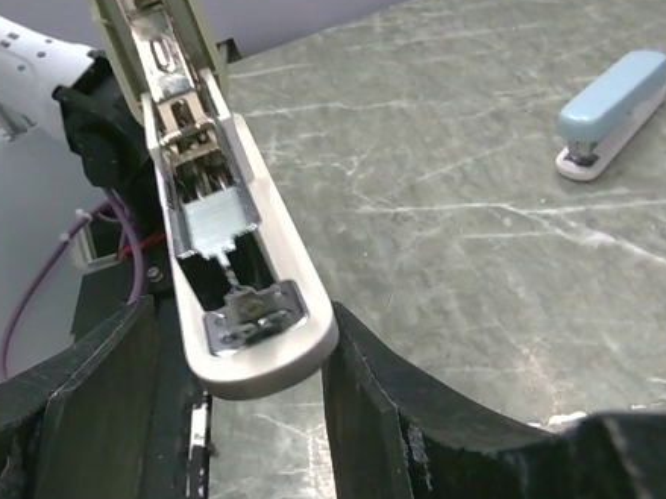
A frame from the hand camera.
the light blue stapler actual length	10.4 cm
